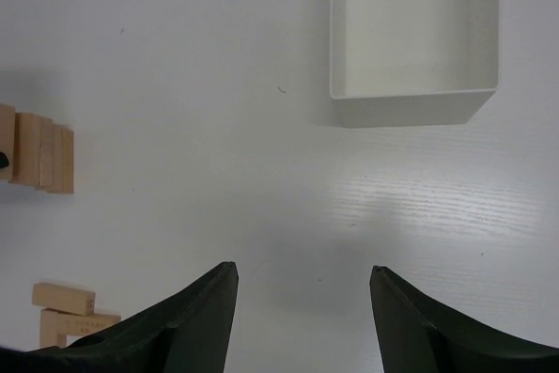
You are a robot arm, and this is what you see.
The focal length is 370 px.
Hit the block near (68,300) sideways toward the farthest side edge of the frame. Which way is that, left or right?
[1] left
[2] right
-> [2]
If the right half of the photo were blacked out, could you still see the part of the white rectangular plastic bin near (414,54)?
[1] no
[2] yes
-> [1]
